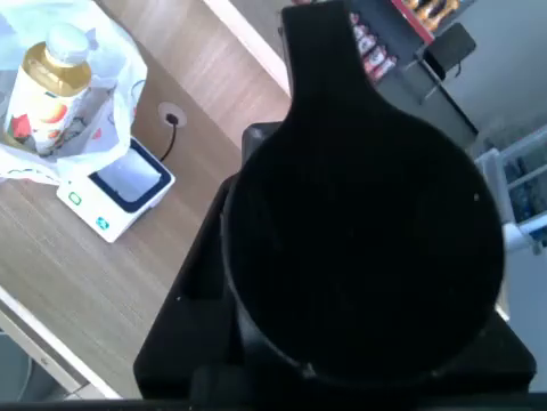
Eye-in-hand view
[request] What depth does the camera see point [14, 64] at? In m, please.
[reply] 0.505
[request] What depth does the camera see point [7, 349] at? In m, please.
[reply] 0.885
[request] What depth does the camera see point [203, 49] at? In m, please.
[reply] 0.644
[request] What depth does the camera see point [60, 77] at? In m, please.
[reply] 0.401
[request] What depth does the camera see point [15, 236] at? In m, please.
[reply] 0.418
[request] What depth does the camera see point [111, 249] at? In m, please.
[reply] 0.488
